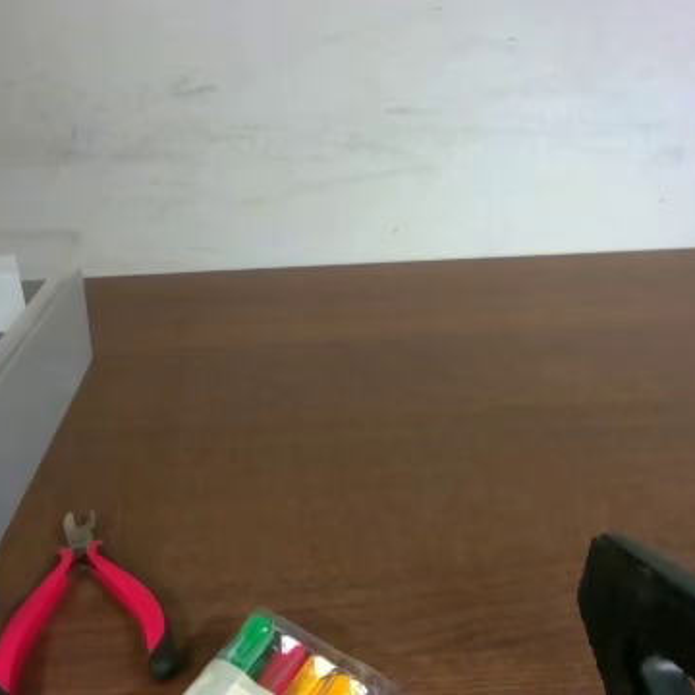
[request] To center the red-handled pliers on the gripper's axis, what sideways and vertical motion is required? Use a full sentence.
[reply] Relative to where the gripper currently aims, the red-handled pliers lies 2.9 inches left and 6.0 inches down.
